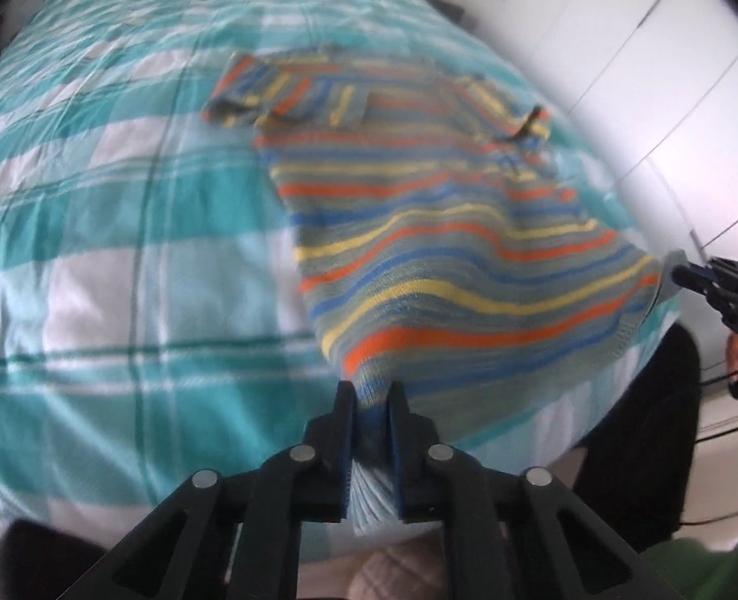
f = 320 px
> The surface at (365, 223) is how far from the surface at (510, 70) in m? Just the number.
0.617
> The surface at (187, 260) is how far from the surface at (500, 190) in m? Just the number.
0.282
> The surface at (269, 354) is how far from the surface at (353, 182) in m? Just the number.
0.148
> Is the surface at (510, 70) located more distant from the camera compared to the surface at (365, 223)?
yes
